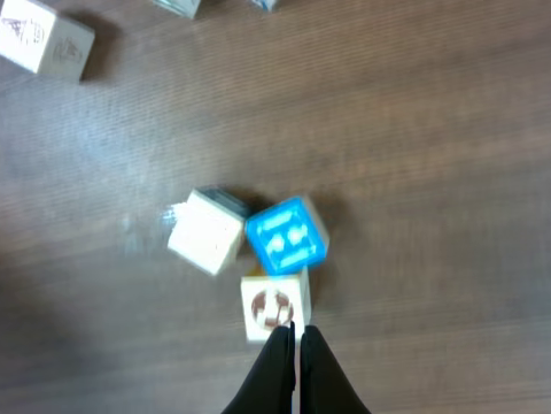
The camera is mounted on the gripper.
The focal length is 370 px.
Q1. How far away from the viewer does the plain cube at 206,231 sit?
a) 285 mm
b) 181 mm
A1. b

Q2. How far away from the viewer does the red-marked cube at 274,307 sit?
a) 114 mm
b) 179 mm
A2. b

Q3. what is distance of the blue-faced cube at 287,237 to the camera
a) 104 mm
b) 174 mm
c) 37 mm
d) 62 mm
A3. b

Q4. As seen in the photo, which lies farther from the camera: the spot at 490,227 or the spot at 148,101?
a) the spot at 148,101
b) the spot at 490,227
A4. a

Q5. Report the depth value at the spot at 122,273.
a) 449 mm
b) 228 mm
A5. b

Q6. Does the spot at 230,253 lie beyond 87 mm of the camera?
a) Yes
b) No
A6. a

